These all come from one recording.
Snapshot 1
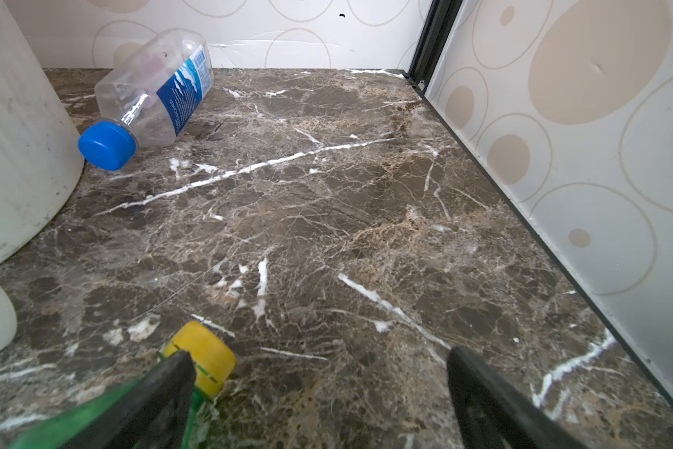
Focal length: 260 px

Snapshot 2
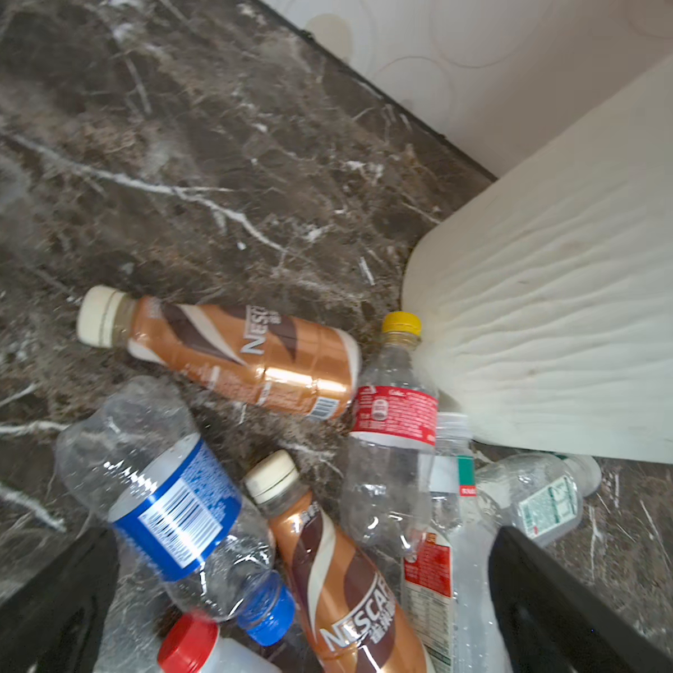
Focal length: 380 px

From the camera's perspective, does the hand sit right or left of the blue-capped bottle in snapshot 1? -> Right.
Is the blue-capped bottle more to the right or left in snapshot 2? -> Left.
